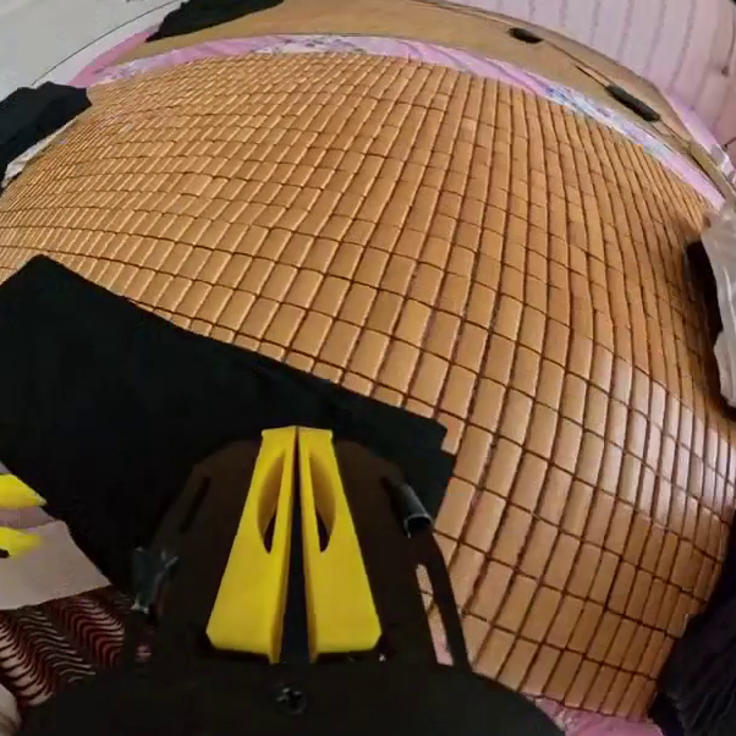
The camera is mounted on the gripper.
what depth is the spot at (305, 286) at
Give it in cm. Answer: 30.9 cm
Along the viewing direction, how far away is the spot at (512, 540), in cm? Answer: 23.3 cm
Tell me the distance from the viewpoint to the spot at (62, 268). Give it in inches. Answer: 12.5 in
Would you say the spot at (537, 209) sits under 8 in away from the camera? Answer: no
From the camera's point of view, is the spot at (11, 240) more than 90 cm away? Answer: no
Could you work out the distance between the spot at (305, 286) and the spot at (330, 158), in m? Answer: 0.209 m
